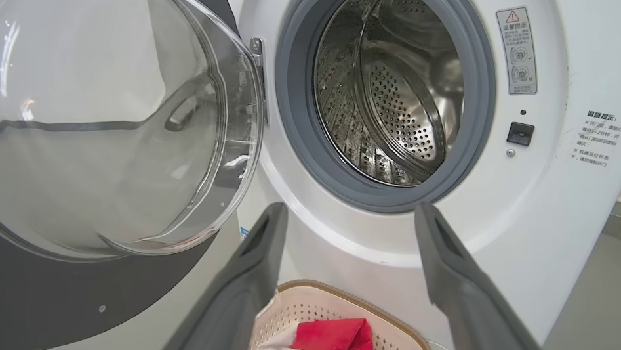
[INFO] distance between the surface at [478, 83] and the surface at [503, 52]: 3.6 centimeters
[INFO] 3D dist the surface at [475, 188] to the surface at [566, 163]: 10.3 centimeters
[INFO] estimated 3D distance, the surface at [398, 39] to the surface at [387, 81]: 10.2 centimeters
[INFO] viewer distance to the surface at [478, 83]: 33.0 centimeters
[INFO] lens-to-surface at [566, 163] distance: 28.3 centimeters
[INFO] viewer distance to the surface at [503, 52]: 30.8 centimeters
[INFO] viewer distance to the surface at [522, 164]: 32.5 centimeters
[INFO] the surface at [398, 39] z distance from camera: 74.6 centimeters
